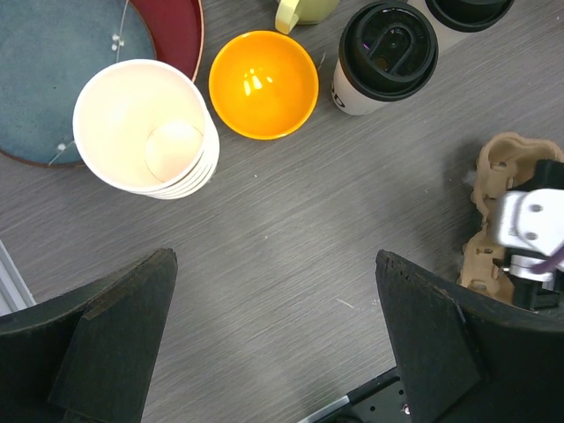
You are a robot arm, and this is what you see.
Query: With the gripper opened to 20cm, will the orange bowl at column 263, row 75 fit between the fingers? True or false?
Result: true
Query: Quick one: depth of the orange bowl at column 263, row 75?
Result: 38.3cm
